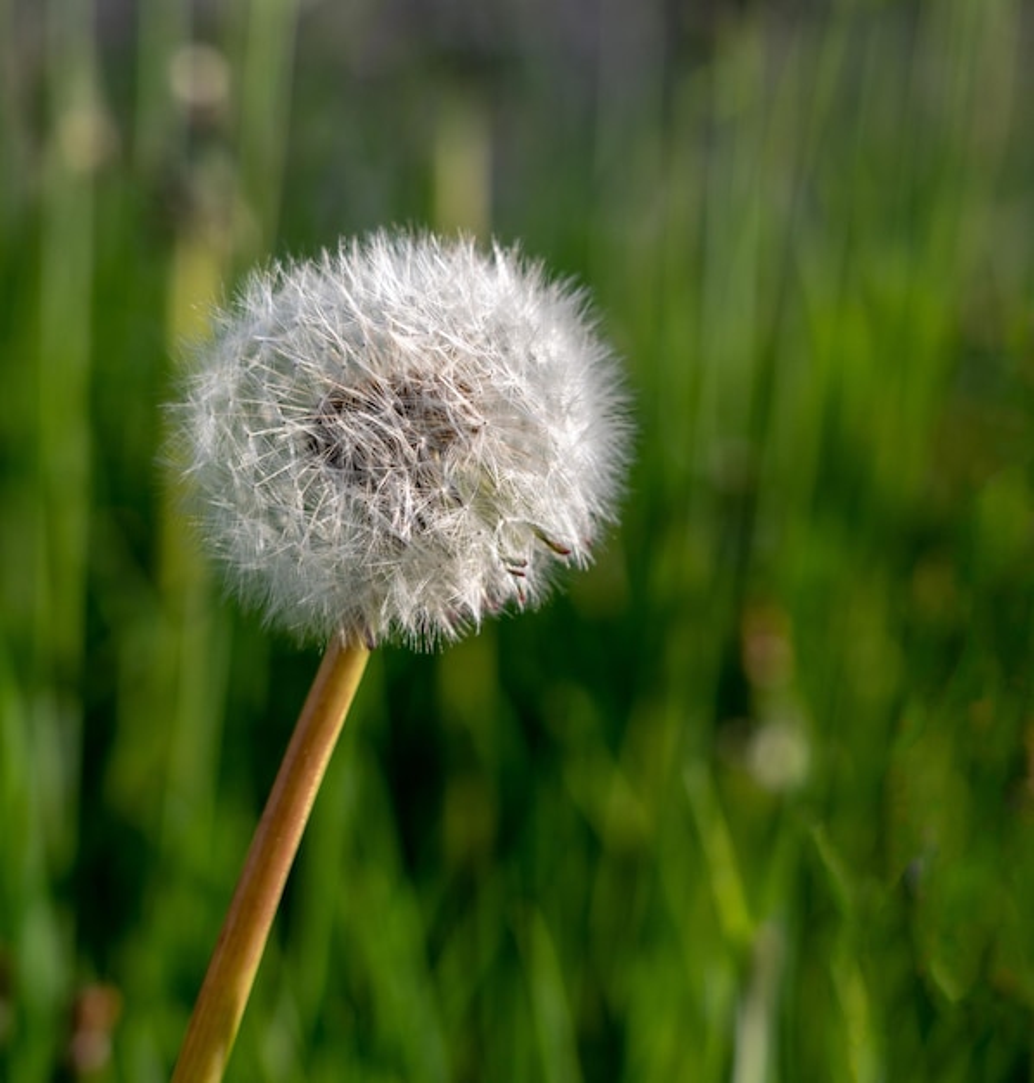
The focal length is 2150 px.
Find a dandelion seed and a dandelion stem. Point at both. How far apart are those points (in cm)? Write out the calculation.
Dandelion seed: pixel (403, 438), depth ≈ 21.3 cm
Dandelion stem: pixel (267, 865), depth ≈ 19.2 cm
Offset across the image ≈ 4.1 cm
Depth offset = 21.3 - 19.2 = 2.1 cm
Distance = √(offset across the image² + depth offset²) = √(4.1² + 2.1²) = 4.6 cm
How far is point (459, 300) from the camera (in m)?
0.224
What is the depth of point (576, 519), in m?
0.225
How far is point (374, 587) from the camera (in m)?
0.208
